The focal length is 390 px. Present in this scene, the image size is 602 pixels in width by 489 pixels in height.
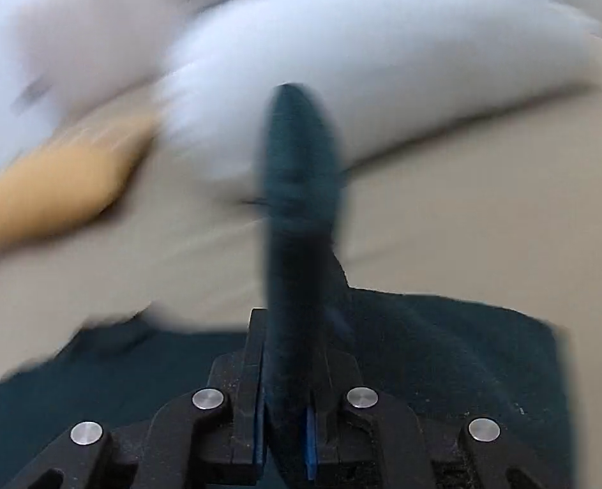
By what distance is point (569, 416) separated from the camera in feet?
0.577

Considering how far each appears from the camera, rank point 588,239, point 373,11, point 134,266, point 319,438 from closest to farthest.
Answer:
1. point 319,438
2. point 588,239
3. point 373,11
4. point 134,266

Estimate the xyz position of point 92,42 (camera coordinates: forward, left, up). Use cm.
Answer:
(136.9, 89.9, 86.4)

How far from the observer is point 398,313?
262 millimetres

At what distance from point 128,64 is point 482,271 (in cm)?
165.1

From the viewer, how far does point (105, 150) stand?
676 mm

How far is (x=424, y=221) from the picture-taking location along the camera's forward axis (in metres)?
0.349

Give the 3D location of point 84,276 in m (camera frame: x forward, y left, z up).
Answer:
(0.479, 0.293, -0.047)

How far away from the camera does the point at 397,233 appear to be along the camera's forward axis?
1.150ft

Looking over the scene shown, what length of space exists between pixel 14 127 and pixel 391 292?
2216mm

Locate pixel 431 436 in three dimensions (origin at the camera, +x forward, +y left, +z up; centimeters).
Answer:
(7.4, -2.8, -4.1)

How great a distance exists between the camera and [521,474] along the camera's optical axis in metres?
0.060

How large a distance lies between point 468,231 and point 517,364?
0.465 ft

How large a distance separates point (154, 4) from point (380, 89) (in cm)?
142.9

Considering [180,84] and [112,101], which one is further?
[112,101]

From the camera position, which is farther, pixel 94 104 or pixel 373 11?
pixel 94 104

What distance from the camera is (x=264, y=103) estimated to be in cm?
36.7

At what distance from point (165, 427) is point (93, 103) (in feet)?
6.031

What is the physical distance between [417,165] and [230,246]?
0.224m

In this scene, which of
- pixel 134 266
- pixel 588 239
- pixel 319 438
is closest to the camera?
pixel 319 438

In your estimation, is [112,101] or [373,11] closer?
[373,11]

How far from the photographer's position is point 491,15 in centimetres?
33.7

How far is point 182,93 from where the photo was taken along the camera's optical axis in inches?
15.05
